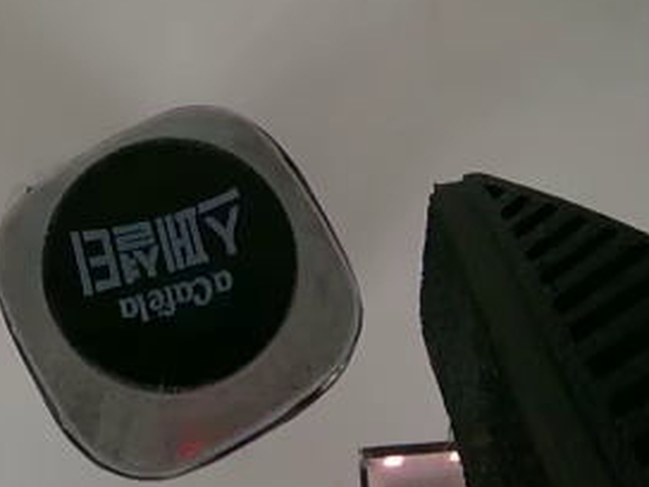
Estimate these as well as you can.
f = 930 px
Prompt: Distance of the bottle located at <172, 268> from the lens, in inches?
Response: 5.5 inches

